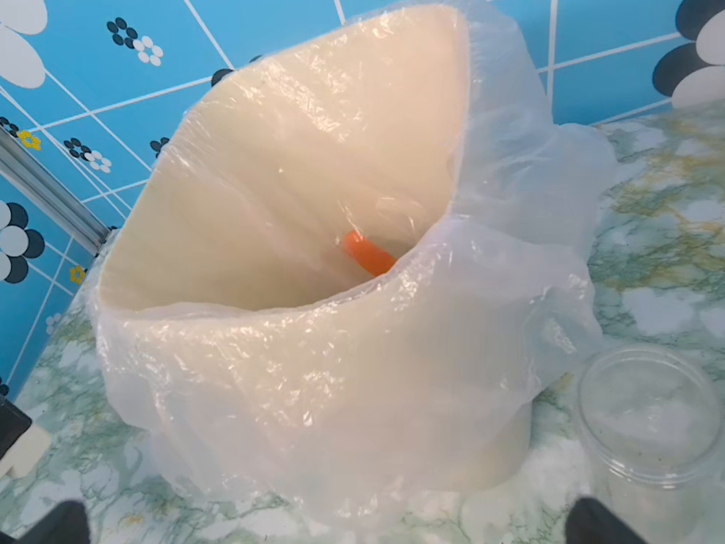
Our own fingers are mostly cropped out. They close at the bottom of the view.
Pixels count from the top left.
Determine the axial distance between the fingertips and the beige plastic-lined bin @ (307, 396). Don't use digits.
Eight centimetres.
